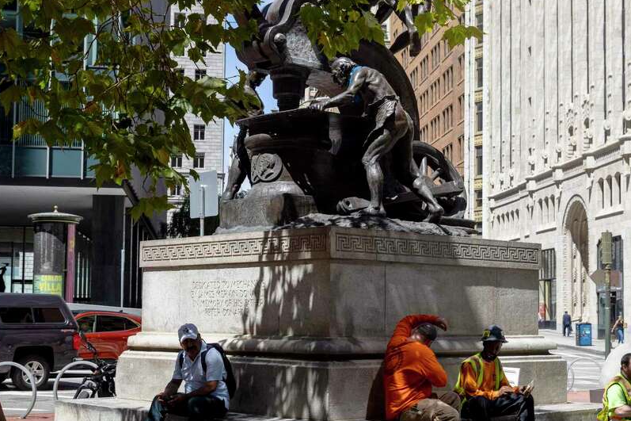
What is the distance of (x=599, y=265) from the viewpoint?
187 feet

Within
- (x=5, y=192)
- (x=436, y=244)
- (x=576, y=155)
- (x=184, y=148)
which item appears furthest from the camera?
(x=576, y=155)

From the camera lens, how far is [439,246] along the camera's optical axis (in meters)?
10.4

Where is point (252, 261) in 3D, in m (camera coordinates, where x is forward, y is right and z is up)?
(10.37, -0.63, -0.51)

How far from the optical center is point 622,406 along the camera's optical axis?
10.2 meters

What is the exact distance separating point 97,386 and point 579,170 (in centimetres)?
4873

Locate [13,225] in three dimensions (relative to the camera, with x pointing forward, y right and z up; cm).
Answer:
(5301, -1554, -78)

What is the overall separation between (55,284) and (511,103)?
167 ft

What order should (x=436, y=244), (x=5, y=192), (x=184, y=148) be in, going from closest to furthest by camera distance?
1. (x=184, y=148)
2. (x=436, y=244)
3. (x=5, y=192)

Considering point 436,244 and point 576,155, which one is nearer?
point 436,244

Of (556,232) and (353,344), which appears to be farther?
(556,232)

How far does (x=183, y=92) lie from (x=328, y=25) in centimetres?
136

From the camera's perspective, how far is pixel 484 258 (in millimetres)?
10912

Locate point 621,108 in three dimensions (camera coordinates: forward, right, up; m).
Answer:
(53.82, 15.96, 5.33)

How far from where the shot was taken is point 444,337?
34.5 ft

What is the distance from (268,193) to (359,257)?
6.12ft

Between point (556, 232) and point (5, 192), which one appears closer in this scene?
point (5, 192)

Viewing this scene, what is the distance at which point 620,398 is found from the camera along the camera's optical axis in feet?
33.8

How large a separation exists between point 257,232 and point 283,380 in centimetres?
163

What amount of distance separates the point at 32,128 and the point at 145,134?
0.98 metres

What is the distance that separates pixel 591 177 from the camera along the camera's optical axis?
5867cm

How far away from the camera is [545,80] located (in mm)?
67047

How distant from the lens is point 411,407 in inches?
345
